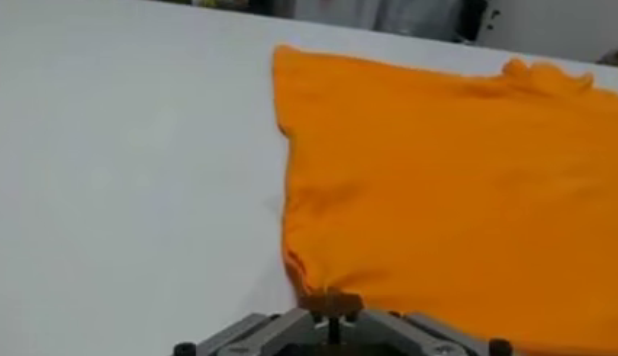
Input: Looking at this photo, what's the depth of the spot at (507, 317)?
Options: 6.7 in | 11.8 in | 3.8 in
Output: 11.8 in
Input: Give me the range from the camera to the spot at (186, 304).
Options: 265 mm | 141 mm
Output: 265 mm
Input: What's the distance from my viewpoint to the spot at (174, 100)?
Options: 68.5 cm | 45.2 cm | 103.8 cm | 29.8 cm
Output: 45.2 cm
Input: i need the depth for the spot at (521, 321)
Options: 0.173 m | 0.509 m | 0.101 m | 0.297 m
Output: 0.297 m
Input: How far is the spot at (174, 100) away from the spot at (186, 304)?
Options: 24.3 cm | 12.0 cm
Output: 24.3 cm
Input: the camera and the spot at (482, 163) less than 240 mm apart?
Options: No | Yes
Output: No
